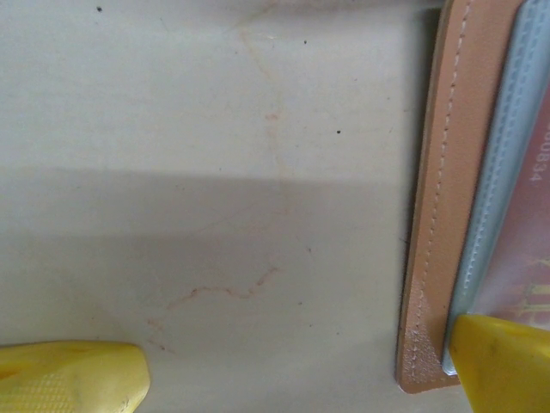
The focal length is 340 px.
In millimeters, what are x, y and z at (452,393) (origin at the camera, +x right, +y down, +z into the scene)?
(50, 53, 94)

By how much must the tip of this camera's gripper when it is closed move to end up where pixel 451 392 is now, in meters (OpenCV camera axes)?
(0.048, 0.017, 0.000)

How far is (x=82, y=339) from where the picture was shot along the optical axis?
7.3 centimetres

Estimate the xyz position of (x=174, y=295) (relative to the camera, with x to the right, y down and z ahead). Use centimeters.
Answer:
(-2.2, 1.9, 7.2)

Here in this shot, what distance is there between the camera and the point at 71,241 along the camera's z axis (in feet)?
0.214

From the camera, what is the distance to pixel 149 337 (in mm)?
75

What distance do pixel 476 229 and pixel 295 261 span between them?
1.61 inches

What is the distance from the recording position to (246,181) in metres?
0.065

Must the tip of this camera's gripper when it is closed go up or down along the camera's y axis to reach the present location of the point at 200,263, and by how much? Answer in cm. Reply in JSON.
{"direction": "up", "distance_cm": 2.3}

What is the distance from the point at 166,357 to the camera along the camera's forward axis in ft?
0.255

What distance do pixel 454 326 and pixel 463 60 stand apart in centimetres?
6.3

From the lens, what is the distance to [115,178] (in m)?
0.062

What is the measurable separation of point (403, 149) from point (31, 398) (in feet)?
0.288

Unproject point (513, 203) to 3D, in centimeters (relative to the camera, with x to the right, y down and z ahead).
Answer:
(5.2, -0.1, 7.3)

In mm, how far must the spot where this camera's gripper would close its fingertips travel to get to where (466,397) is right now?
56

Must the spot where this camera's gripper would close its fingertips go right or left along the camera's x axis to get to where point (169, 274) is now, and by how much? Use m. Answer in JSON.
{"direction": "left", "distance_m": 0.024}

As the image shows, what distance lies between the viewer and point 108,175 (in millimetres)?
62

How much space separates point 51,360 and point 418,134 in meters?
0.088

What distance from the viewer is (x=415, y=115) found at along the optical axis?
0.212 feet

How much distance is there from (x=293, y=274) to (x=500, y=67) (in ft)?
0.185

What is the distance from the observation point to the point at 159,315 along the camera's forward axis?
73 millimetres
